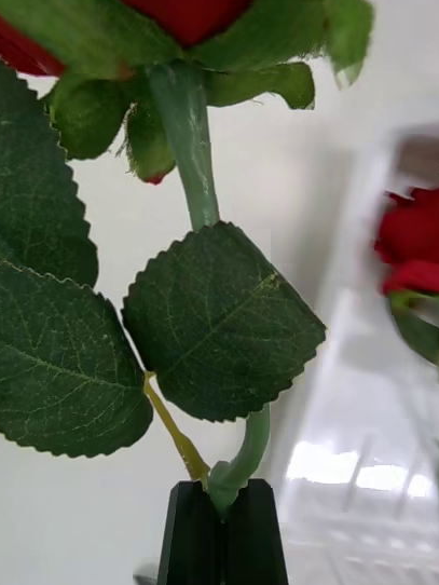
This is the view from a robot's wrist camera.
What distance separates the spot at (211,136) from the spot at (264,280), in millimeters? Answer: 226 mm.
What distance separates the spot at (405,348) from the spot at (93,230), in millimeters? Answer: 243 mm.
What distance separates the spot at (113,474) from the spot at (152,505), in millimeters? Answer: 42 mm.
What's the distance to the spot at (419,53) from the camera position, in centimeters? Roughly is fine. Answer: 28 cm.
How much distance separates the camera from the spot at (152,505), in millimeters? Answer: 342 mm.
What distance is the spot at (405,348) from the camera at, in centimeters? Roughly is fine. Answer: 32 cm.
